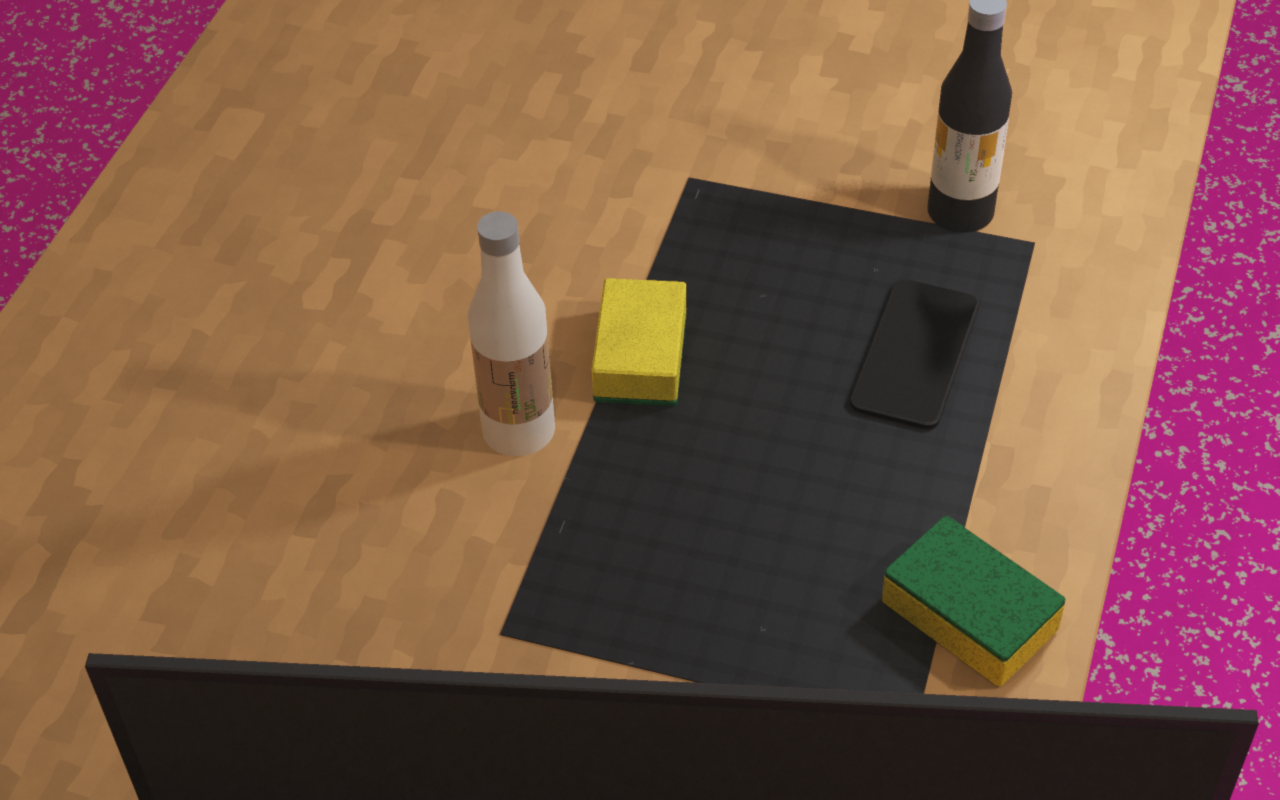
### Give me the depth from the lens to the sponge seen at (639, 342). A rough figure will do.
Roughly 169 cm.

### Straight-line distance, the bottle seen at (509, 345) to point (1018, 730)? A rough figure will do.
67 cm or so.

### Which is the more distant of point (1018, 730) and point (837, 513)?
Point (837, 513) is the more distant one.

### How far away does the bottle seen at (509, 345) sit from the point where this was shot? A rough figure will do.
157 cm from the camera.

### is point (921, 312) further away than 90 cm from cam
yes

